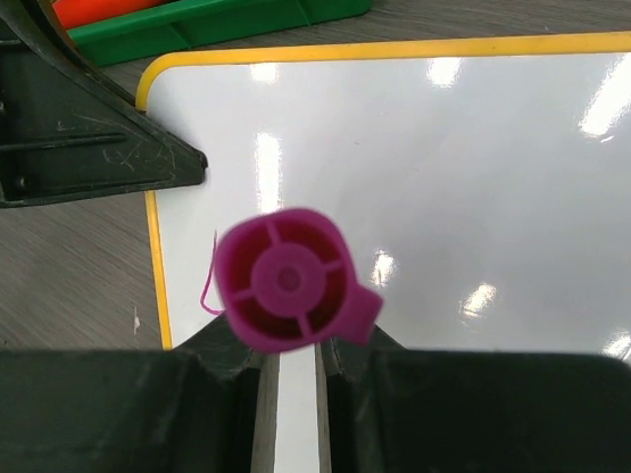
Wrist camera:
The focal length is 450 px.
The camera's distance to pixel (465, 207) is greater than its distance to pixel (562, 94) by 2.4 cm.
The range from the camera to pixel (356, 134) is 16.8 cm.
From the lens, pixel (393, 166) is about 16.8 cm away.
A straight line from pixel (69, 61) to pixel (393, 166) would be 13.7 cm long.
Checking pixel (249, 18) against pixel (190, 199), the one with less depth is pixel (190, 199).
